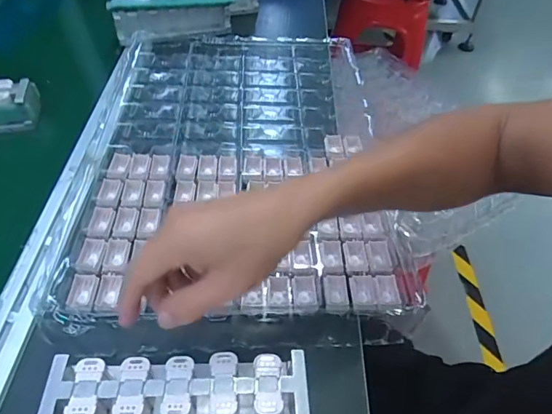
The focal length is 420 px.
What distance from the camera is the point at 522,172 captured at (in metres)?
0.35

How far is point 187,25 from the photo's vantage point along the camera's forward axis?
0.72 meters

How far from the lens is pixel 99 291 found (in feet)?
1.27

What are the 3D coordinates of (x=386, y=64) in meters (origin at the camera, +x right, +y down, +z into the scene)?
(0.268, -0.345, 1.033)

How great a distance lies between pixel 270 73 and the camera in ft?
2.21

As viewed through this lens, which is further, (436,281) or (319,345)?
(436,281)

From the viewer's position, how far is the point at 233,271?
282 mm

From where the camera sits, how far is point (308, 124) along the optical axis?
1.938 feet

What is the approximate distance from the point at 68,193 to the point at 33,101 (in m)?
0.19

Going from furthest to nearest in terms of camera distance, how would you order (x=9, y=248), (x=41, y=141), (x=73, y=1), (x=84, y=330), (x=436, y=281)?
1. (x=436, y=281)
2. (x=73, y=1)
3. (x=41, y=141)
4. (x=9, y=248)
5. (x=84, y=330)

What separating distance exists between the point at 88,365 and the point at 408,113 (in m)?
0.86

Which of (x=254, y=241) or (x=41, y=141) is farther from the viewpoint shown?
(x=41, y=141)

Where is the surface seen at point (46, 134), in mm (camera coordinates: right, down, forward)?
(-319, -101, 583)

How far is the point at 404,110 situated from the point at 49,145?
0.73 metres

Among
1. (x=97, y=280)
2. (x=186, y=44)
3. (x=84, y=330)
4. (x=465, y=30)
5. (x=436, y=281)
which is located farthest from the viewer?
(x=465, y=30)

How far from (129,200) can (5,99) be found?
0.25 meters

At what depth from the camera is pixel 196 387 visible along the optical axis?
12.06 inches

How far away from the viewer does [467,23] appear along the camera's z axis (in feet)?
7.20

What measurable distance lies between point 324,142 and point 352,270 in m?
0.19

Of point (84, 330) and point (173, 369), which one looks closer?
point (173, 369)

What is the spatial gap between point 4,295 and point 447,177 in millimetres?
414

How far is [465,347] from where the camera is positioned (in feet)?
3.93

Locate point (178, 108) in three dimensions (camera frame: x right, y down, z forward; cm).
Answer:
(-13.9, -14.0, 60.1)
